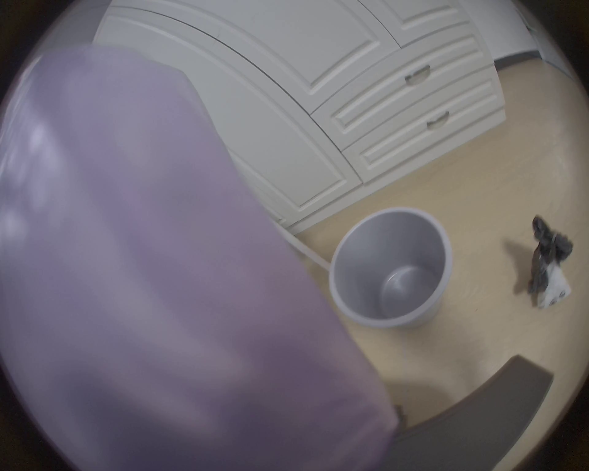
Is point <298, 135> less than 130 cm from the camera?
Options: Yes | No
Yes
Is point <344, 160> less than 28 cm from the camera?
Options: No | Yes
No
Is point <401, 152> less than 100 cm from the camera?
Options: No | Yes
Yes
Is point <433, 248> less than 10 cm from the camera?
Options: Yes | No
No
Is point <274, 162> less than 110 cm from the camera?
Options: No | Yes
Yes
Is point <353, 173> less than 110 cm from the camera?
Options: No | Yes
Yes
